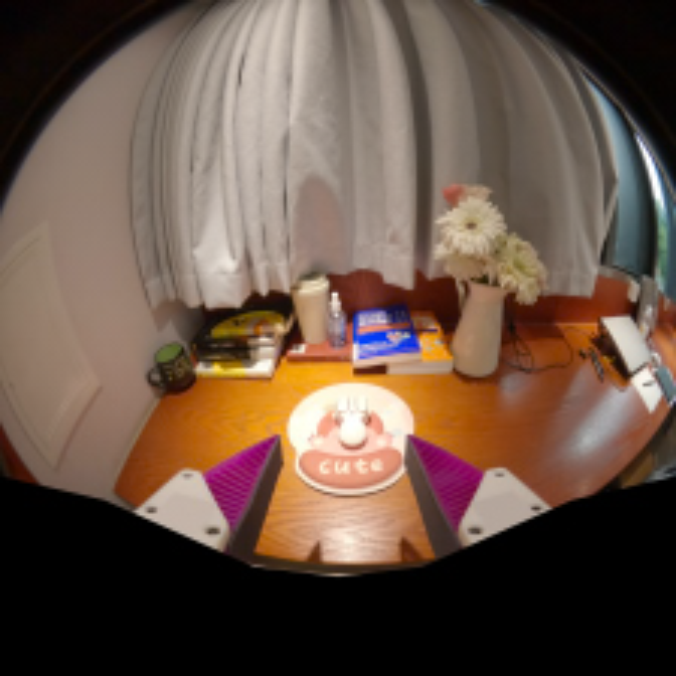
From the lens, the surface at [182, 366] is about 0.539 meters away.
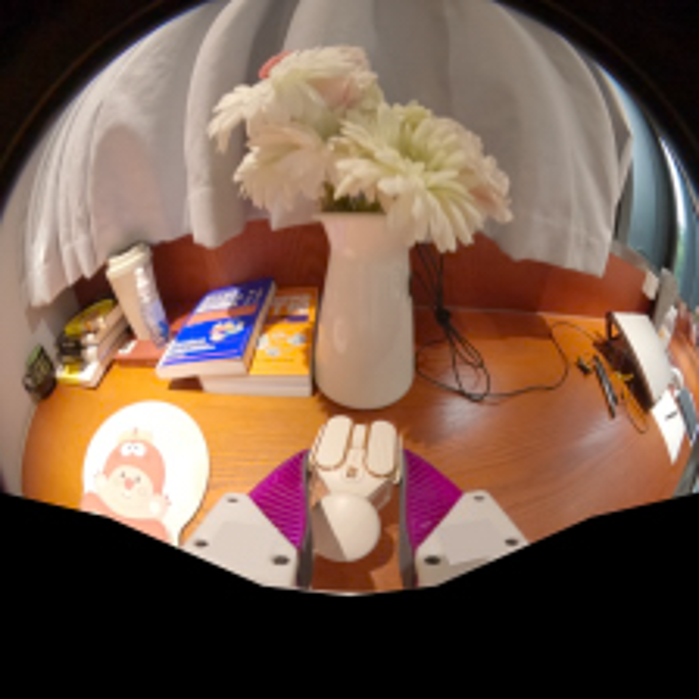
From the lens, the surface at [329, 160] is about 0.131 meters away.
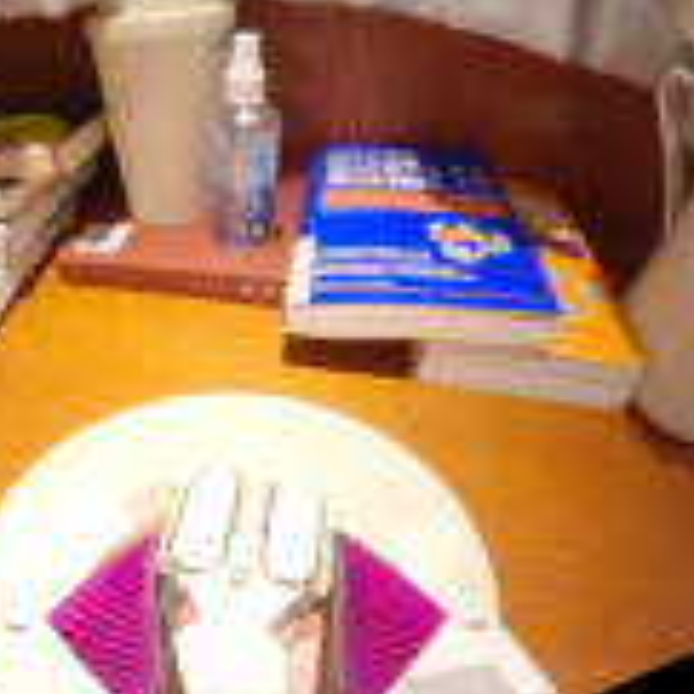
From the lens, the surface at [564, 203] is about 0.427 meters away.
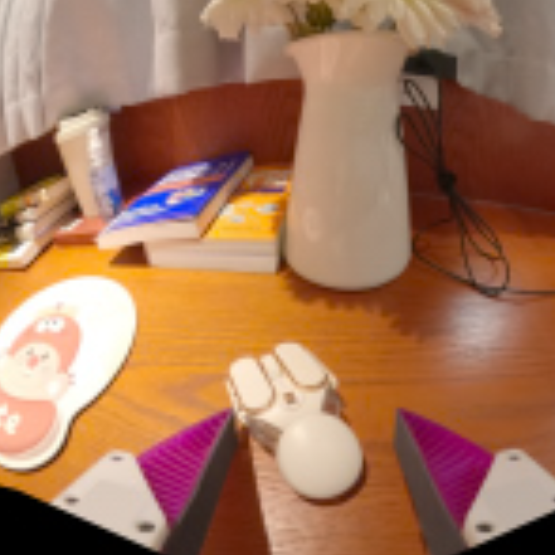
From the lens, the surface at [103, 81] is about 0.359 meters away.
